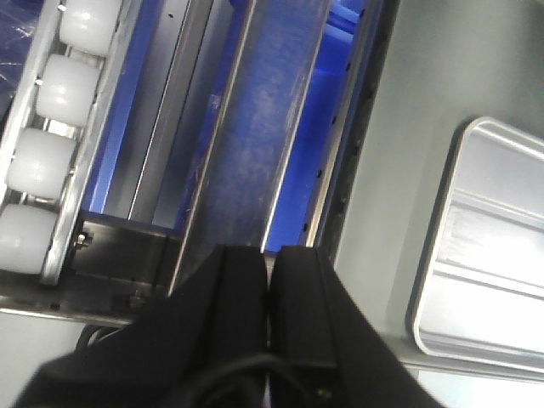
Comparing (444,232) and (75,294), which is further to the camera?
(444,232)

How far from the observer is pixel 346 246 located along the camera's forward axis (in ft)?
0.83

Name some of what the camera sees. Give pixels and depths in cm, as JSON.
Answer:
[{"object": "tray", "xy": [489, 247], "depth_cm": 27.6}]

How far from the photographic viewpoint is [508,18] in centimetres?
29.1

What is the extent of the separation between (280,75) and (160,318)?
0.542ft

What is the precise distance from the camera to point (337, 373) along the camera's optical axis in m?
0.07

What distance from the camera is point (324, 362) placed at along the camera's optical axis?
70 mm

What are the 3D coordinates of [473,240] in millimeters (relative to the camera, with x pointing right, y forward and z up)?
(134, 273, -36)

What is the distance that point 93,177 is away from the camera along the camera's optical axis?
200mm

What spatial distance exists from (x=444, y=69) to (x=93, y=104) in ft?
0.69

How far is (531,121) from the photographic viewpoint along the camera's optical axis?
295 millimetres

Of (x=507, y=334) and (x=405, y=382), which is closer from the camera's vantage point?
(x=405, y=382)

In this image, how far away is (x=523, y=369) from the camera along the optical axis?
0.27 meters

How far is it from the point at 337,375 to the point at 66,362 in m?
0.04

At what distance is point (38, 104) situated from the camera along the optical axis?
0.20m

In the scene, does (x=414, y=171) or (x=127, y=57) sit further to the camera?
(x=414, y=171)

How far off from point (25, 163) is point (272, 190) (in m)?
0.11

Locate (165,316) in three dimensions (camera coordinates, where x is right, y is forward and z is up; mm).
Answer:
(-18, 79, -24)
